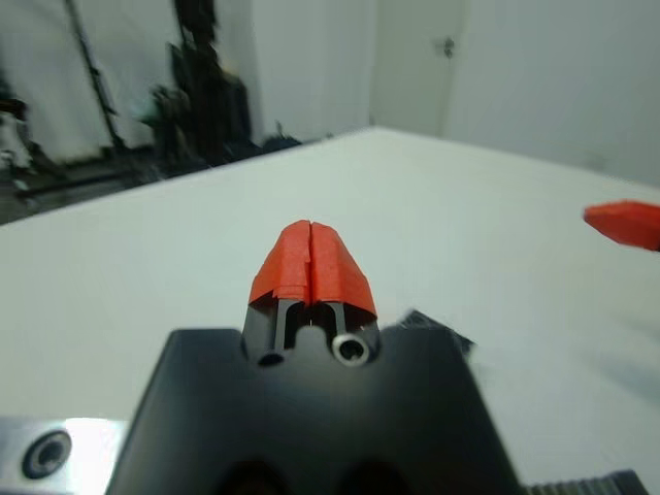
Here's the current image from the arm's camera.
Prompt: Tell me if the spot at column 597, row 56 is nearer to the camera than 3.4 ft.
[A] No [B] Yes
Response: [A] No

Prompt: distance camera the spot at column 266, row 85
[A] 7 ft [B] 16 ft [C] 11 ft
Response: [A] 7 ft

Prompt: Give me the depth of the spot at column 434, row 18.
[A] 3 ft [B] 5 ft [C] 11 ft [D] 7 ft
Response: [D] 7 ft

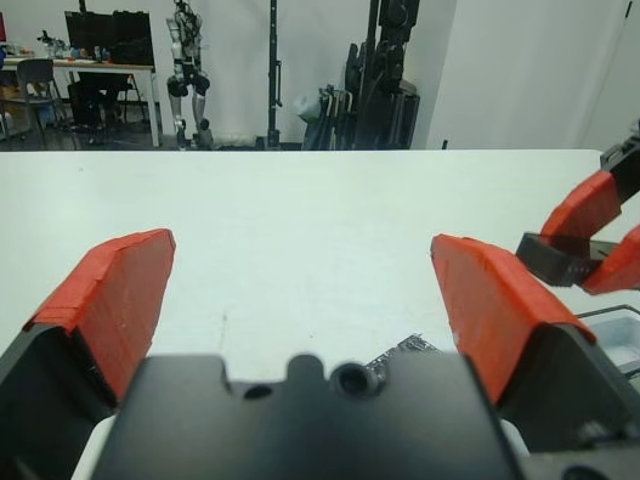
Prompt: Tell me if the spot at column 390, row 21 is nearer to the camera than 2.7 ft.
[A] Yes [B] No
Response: [B] No

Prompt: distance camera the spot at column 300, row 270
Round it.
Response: 1 ft.

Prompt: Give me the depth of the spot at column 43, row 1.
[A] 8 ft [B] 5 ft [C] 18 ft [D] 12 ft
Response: [A] 8 ft

